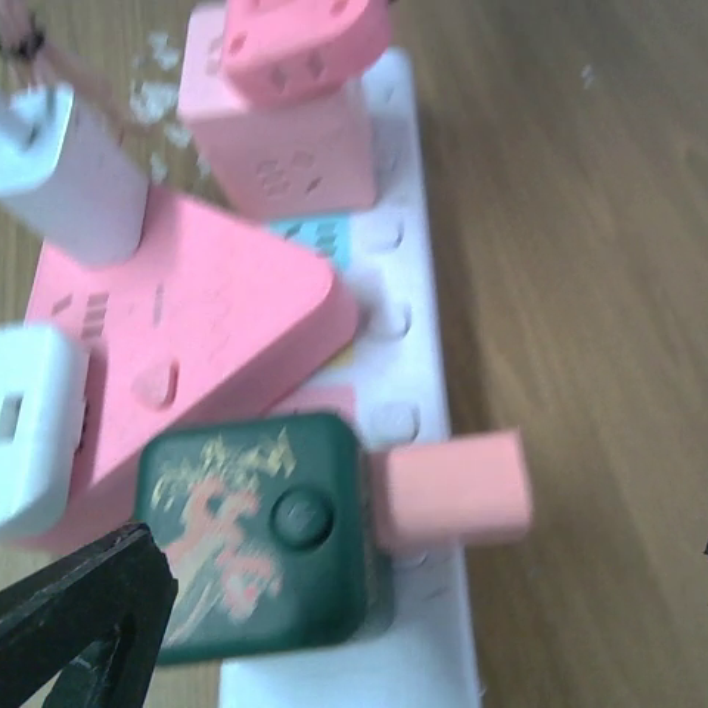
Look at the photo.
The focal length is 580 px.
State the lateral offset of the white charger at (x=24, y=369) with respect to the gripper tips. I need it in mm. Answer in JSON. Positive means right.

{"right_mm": -122}

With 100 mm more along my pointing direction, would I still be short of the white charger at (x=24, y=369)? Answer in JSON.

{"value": false}

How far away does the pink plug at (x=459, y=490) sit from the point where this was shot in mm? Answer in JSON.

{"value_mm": 153}

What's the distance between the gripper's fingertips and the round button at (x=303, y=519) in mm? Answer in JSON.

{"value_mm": 51}

